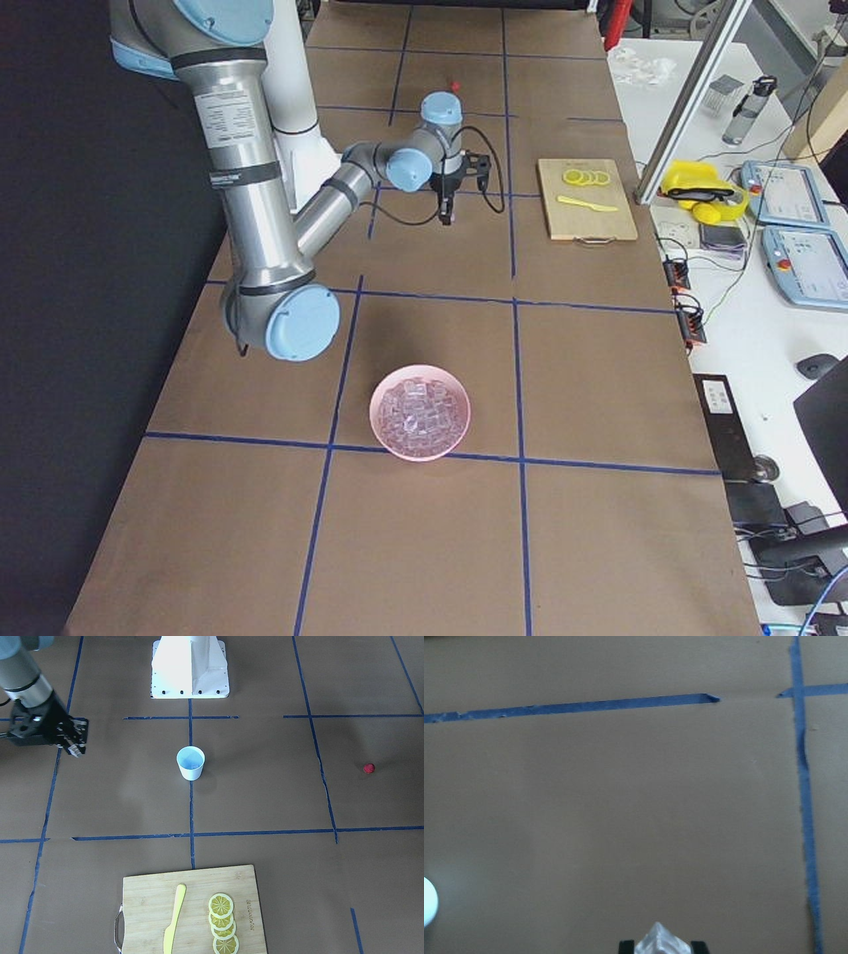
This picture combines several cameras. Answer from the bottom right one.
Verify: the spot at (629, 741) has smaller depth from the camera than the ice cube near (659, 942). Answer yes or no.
No.
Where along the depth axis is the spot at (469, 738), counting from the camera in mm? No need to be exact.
324 millimeters.
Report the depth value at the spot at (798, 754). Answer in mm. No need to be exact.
287 millimeters.
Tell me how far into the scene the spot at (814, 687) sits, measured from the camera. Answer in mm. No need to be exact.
288 millimeters.
